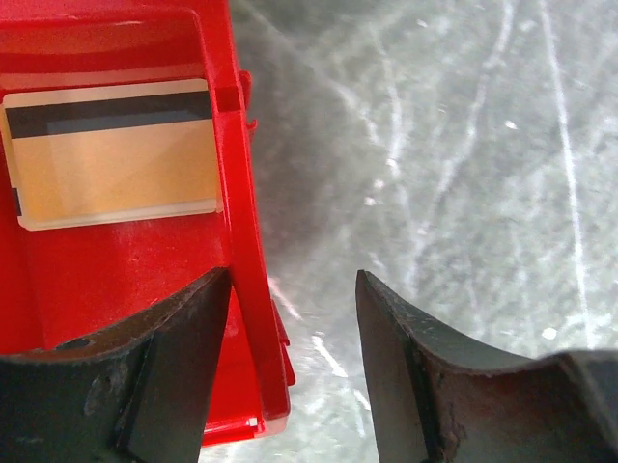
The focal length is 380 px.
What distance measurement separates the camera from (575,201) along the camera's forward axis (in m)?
0.23

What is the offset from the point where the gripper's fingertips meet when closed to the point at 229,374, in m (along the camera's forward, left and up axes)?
(0.033, 0.039, -0.049)

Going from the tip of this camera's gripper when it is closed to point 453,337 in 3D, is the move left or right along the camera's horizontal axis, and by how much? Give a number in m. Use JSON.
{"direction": "right", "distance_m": 0.031}

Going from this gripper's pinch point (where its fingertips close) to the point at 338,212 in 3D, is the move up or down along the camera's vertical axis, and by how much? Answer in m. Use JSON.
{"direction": "up", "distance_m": 0.030}

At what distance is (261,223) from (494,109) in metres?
0.14

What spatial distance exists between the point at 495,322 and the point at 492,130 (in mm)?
113

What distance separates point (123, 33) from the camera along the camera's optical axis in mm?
124

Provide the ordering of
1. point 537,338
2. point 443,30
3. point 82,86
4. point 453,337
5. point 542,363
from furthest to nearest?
1. point 537,338
2. point 443,30
3. point 82,86
4. point 453,337
5. point 542,363

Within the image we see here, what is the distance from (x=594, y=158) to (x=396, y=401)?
221mm

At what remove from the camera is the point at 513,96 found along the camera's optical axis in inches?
8.31

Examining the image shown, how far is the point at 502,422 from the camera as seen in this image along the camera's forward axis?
47mm

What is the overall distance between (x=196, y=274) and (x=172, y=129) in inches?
2.83

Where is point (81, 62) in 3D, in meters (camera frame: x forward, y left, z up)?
(0.135, 0.082, 0.062)

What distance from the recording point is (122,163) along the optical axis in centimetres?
15.8

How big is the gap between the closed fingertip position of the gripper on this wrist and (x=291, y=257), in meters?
0.05

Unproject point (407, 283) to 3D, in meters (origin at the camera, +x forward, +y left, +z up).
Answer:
(0.214, -0.056, -0.028)

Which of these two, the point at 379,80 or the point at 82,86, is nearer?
the point at 82,86

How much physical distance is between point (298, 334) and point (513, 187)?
149 mm

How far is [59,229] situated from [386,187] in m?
0.16

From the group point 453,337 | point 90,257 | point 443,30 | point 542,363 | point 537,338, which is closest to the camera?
point 542,363

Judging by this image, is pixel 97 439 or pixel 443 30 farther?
pixel 443 30

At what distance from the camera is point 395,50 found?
0.647ft

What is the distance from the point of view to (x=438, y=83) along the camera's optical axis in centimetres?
20.3

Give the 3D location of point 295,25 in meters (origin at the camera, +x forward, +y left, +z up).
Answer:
(0.188, 0.006, 0.104)

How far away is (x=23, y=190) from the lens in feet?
0.50

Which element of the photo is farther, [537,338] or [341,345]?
[537,338]

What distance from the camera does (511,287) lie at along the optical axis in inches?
8.90
